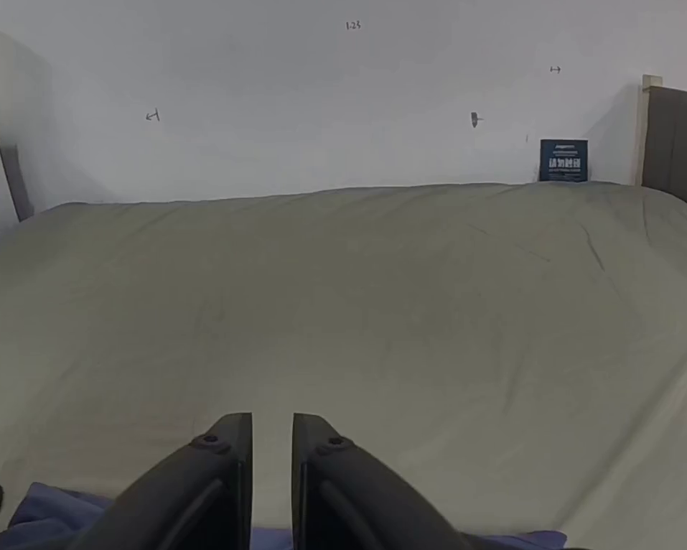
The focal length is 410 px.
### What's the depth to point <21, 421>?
Roughly 0.364 m.

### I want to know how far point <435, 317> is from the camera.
Roughly 0.558 m.

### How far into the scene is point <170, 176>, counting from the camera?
Roughly 1.200 m.

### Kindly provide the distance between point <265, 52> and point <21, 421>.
Roughly 1.069 m.

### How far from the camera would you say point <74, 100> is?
Roughly 1.070 m.

